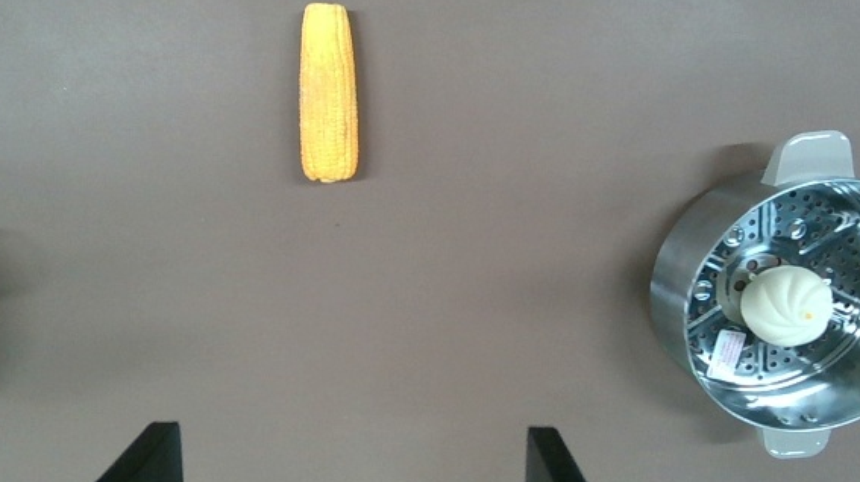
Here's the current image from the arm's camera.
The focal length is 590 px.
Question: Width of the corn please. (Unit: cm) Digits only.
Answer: 4.9

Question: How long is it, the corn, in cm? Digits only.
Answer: 15.4

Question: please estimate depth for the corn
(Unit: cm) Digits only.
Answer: 51.0

